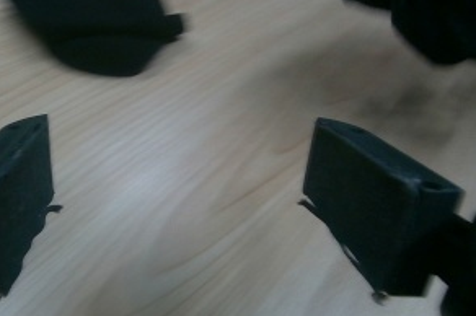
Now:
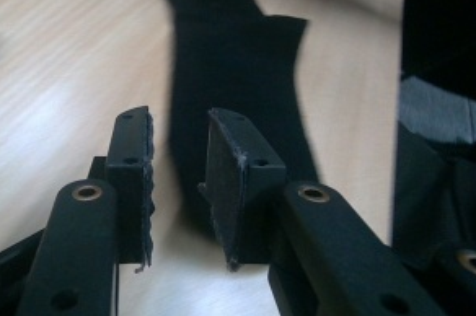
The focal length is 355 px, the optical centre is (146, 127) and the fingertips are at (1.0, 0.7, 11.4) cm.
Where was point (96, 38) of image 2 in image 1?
[265, 46]
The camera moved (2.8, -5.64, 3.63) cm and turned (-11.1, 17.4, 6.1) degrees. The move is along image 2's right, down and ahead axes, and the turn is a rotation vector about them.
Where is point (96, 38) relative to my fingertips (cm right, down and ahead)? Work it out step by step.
In image 1: (265, 46)
Lens distortion: small
Without the rotation = (265, 46) rotated by (11.1, -17.4, -6.1) degrees = (144, -32)
Disparity in y = -32 − 38 = -70 px
Pixels from centre = -32 − 127 = -159 px
Depth = (focal length × move down − pixels from centre × move ahead) ÷ disparity = (355 × (-5.64) − (-159) × 3.63) ÷ (-70) = (-2002.2 − (-577.17)) ÷ (-70) = -1425.03 ÷ (-70) = 20.4 cm
Right of the camera = (x − centre x) × depth ÷ focal length = (96 − 146) × 20.4 ÷ 355 = -2.9 cm
Down from the camera = (y − centre y) × depth ÷ focal length = (38 − 127) × 20.4 ÷ 355 = -5.1 cm
Offset = (right, down, depth) − fingertips = (-2.9, -5.1, 20.4) − (1.0, 0.7, 11.4) = (-3.9, -5.8, 9.0) cm
If I closed now, would that point be between the fingertips? no
